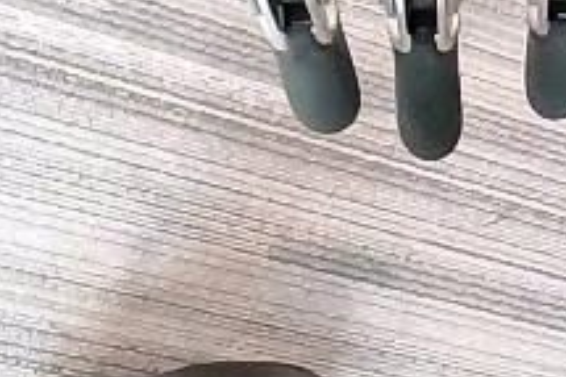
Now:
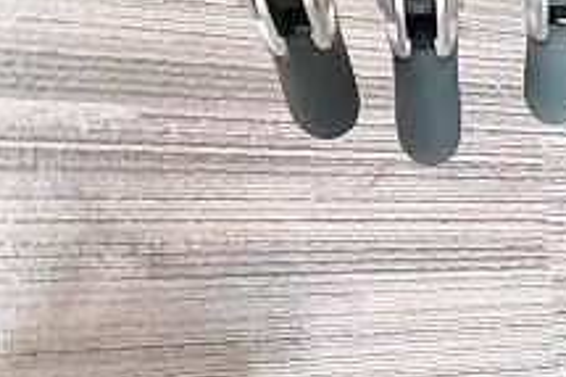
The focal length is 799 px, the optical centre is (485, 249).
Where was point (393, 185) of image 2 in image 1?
[514, 229]
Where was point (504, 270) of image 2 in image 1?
out of view
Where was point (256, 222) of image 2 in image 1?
[377, 231]
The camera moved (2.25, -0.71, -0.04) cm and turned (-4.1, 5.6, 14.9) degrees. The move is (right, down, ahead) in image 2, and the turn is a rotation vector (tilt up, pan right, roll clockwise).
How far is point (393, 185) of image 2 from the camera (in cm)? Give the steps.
In image 1: (514, 229)
Lens distortion: small
Corrected for the turn = (514, 229) rotated by (4.1, -5.6, -14.9) degrees = (423, 175)
Shift in x = 423 - 393 = 30 px
Pixels from centre = 423 - 485 = -62 px
Depth = (focal length × move right - pixels from centre × move ahead) / shift = (799 × 2.25 - (-62) × (-0.04)) / 30 = (1797.75 - 2.48) / 30 = 1795.27 / 30 = 59.8 cm
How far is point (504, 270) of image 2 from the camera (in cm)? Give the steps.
In image 1: out of view, so can't triangulate
Estimated depth ≈ 63.9 cm
